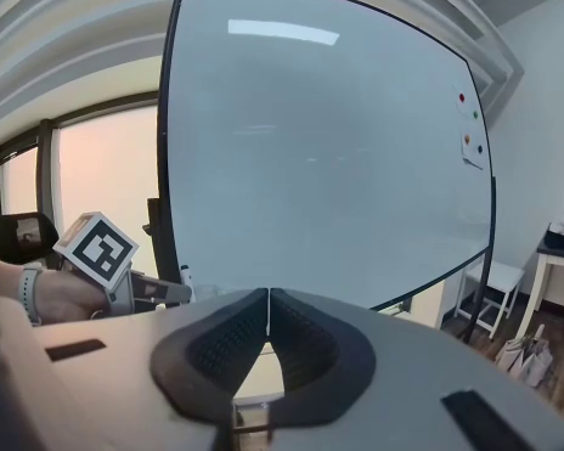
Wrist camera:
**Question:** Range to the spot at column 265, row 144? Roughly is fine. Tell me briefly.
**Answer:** Roughly 31 cm from the viewpoint.

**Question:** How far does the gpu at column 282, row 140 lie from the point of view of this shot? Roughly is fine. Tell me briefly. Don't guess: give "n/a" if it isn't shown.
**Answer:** n/a

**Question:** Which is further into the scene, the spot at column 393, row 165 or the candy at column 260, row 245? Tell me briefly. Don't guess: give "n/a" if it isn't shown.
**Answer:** n/a

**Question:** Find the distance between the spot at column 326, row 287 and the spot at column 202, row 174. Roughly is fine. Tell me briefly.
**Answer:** 34 cm

